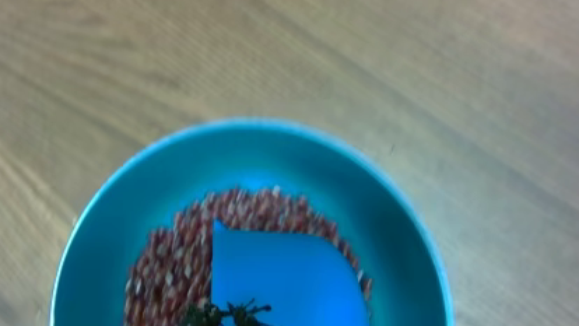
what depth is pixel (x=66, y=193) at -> The camera is 11.8 in from pixel (x=66, y=193).
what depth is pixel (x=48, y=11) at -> The camera is 13.4 in from pixel (x=48, y=11).
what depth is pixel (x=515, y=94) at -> The camera is 13.1 in from pixel (x=515, y=94).
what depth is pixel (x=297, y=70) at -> The camera is 13.1 in from pixel (x=297, y=70).
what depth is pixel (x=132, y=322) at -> The camera is 9.0 in from pixel (x=132, y=322).
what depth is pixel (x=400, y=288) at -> The camera is 8.8 in from pixel (x=400, y=288).
